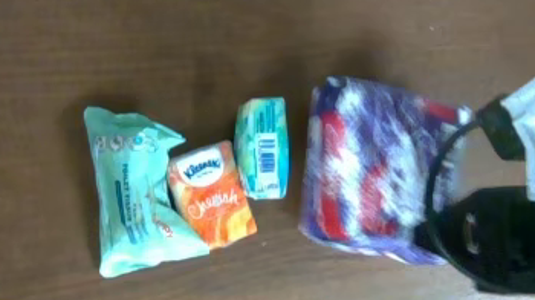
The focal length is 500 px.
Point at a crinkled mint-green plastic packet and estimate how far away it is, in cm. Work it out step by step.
Pixel: (147, 234)
Edge pixels: (139, 115), (154, 265)
Apparent span = sqrt((154 - 139)^2 + (265 - 115)^2) = 151 px
Actual span: about 11.2 cm
Depth = focal length * actual span / apparent span = 500 * 11.2 / 151 = 37.1 cm
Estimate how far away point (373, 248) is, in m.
0.38
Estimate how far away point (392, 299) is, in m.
0.44
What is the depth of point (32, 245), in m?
0.38
